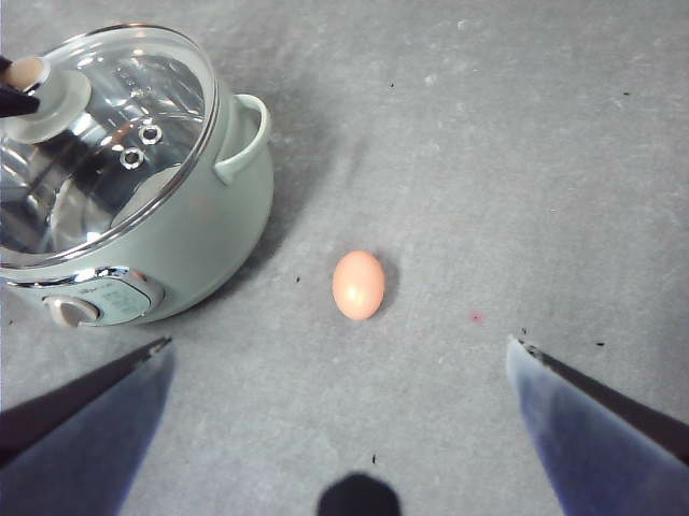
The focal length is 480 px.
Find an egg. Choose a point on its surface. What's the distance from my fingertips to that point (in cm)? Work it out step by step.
Where the fingertips would meet: at (357, 372), depth ≈ 12.3 cm
Egg: at (359, 285), depth ≈ 37.9 cm
Ahead = object depth - fingertip depth = 37.9 - 12.3 = 25.6 cm
Right of the fingertips ≈ 0.4 cm
Down from the fingertips ≈ -0.7 cm
Total distance = √(ahead² + right² + down²) = √(25.6² + 0.4² + (-0.7)²) = 25.6 cm
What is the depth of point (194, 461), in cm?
38.0
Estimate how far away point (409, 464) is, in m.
0.34
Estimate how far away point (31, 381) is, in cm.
44.6
